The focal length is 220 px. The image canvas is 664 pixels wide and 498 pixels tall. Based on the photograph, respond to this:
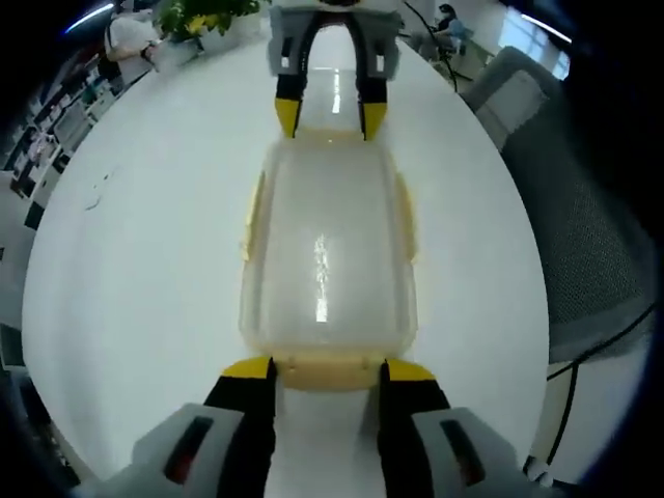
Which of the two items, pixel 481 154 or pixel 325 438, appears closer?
pixel 325 438

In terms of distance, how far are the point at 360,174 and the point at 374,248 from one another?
0.208 feet

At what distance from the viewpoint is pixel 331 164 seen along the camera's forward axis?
16.7 centimetres

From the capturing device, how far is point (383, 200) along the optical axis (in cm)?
15.5

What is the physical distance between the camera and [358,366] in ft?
0.359

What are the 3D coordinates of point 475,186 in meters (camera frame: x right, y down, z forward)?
(0.148, -0.072, 0.175)

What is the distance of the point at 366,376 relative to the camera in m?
0.108

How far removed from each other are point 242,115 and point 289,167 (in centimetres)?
13.2

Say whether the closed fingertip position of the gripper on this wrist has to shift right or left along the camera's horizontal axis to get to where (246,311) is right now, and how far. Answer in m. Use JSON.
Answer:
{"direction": "left", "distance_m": 0.050}

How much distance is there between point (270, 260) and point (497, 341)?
18.3 cm

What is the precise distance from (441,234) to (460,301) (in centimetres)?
5.3

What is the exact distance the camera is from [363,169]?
0.165 m

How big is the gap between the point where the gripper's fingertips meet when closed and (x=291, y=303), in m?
0.031

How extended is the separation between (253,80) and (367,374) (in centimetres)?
40.6

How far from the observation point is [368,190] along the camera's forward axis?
15.8cm

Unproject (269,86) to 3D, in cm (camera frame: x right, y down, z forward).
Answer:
(-8.7, -24.9, 23.9)

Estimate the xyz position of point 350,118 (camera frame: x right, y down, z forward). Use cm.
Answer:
(2.3, -15.1, 20.3)

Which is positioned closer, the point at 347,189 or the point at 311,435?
the point at 311,435

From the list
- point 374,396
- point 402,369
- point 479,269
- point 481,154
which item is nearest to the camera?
point 402,369

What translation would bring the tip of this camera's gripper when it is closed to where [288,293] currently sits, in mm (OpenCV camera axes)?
(-22, -29, 7)

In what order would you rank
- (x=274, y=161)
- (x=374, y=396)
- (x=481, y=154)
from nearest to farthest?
(x=374, y=396) < (x=274, y=161) < (x=481, y=154)

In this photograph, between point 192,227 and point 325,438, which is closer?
point 325,438

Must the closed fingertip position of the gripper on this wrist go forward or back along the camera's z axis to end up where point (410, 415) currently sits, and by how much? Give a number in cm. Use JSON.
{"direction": "back", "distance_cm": 6.8}

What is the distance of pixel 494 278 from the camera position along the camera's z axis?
143 mm

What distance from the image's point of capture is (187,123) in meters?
0.216

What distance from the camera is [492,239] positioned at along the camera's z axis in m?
0.155

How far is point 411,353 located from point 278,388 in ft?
0.288
